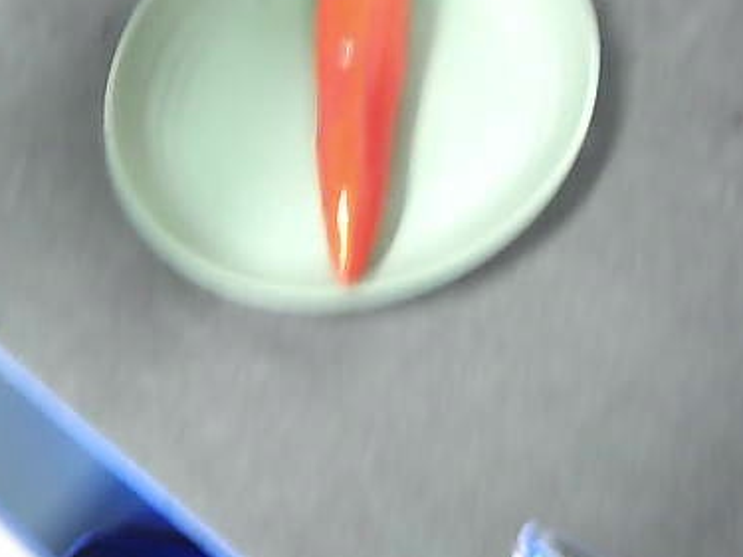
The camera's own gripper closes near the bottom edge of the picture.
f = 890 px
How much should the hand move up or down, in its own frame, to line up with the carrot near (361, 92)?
Up: 5.0 cm
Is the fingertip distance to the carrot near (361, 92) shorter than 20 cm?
No
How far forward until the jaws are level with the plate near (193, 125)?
Roughly 29.5 cm
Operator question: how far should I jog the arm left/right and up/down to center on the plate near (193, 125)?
Left: 2.3 cm, then up: 3.3 cm
